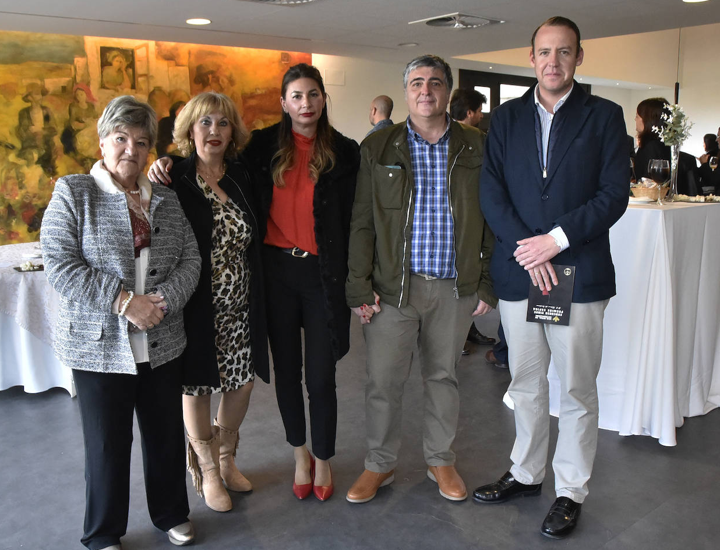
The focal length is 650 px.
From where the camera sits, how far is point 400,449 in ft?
11.1

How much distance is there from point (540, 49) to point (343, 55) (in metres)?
6.61

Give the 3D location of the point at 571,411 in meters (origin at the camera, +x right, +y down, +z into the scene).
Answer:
(0.85, 0.55, 2.62)

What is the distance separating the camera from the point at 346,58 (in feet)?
30.6

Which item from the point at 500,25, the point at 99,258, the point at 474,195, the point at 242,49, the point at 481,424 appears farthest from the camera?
the point at 242,49

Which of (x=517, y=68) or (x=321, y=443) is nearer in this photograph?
(x=321, y=443)

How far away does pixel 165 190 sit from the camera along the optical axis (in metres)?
2.41

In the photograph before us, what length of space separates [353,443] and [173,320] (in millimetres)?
1456

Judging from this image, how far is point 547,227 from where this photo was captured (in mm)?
2475

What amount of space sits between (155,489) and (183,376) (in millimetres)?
443

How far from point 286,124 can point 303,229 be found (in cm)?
44

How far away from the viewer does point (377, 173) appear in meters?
2.64

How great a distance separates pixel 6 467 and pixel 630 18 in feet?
19.9

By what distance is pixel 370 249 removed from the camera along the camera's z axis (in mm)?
2694

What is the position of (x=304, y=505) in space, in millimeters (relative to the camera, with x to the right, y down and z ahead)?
(-241, 1010, 2849)

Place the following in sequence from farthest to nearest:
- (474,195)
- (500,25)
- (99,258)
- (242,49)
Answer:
(242,49), (500,25), (474,195), (99,258)

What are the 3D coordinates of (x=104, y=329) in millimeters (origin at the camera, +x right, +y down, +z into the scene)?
(-873, 187, 2223)

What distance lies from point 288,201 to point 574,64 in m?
1.23

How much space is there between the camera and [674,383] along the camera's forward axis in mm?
3393

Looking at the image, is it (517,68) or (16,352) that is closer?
(16,352)

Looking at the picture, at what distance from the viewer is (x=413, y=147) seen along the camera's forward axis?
2.68 meters

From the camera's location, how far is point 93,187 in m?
2.23

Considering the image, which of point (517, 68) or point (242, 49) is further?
point (517, 68)
